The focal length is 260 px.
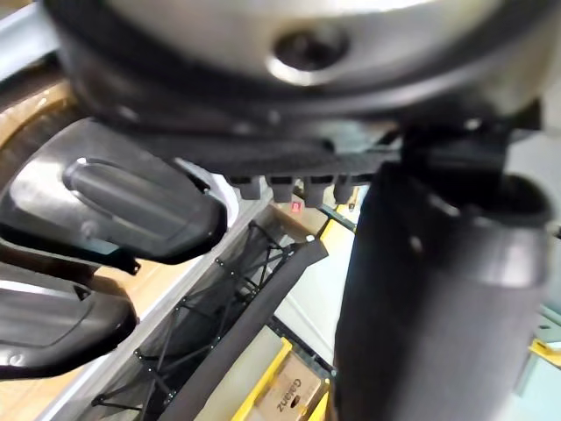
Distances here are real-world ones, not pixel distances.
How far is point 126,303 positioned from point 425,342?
45.8 centimetres

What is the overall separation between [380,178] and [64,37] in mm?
61

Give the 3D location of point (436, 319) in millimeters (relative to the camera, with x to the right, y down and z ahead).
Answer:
(27, 17, 48)

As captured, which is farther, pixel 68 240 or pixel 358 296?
pixel 68 240

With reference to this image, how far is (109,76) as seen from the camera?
44 millimetres

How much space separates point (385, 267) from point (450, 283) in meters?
0.012

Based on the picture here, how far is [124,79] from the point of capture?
4.5 cm

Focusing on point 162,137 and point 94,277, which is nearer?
point 162,137

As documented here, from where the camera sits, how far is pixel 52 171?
0.740ft

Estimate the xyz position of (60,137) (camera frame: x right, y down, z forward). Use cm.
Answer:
(-19.4, -7.3, 21.6)

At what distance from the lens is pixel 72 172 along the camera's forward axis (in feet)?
0.785

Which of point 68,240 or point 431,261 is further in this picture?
point 68,240

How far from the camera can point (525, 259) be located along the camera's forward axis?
0.138 ft

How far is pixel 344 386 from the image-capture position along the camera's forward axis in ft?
0.227

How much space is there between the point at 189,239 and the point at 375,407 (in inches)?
17.03

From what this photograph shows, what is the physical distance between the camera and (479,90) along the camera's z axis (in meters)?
0.044

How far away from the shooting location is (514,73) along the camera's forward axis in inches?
1.66
